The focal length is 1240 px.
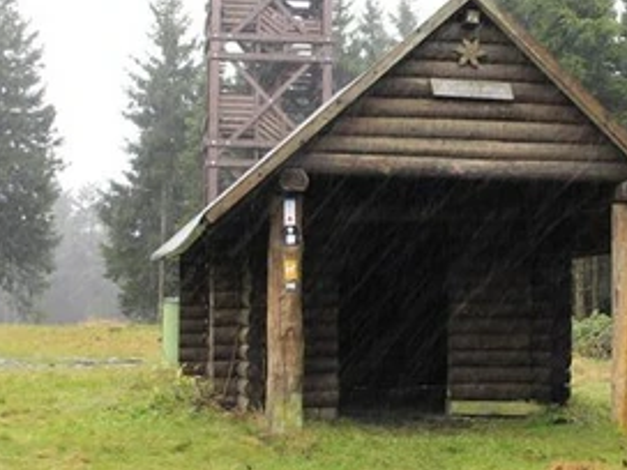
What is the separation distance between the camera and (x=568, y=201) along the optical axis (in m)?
15.9

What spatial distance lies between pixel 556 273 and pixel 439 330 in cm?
296

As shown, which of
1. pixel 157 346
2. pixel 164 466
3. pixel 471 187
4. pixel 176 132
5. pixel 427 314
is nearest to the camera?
pixel 164 466

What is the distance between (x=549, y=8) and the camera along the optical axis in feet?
129

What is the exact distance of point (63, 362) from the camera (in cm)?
2477

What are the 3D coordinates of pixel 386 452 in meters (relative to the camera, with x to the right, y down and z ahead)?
(0.77, 2.28, 13.16)

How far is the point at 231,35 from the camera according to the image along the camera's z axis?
30821 mm

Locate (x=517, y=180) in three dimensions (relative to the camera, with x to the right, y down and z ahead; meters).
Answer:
(2.31, -0.61, 13.92)

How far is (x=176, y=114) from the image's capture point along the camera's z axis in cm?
5820

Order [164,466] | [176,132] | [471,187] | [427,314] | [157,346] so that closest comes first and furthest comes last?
[164,466] < [471,187] < [427,314] < [157,346] < [176,132]

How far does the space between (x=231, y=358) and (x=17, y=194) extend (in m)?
42.8

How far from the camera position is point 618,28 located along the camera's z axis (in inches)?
1525

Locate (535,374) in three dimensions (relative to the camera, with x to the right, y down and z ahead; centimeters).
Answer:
(296, 186, 1640)

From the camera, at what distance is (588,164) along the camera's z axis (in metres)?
14.0

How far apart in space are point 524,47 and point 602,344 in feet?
59.4

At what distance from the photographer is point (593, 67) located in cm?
3933

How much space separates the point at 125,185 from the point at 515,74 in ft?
150

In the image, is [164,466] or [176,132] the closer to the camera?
[164,466]

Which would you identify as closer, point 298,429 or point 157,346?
point 298,429

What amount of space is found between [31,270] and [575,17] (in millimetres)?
31043

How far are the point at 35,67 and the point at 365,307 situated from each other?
1800 inches

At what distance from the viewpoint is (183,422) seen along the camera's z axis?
15.0 metres

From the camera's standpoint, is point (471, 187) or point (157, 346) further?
point (157, 346)
